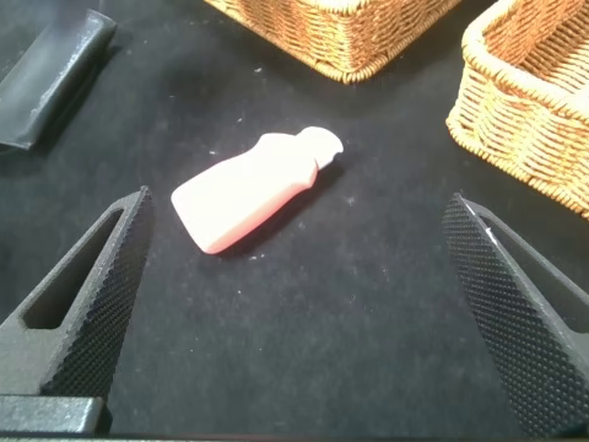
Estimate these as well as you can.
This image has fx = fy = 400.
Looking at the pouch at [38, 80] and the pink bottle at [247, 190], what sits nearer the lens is the pink bottle.
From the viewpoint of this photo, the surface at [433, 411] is 20.0cm away.
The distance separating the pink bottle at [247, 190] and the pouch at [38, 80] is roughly 25.2cm.
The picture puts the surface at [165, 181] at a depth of 30.4cm.
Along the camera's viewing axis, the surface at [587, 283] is 21.7cm out.
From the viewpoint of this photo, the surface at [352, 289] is 23.8cm away.
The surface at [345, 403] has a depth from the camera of 20.8cm.
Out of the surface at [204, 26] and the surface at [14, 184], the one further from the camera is the surface at [204, 26].
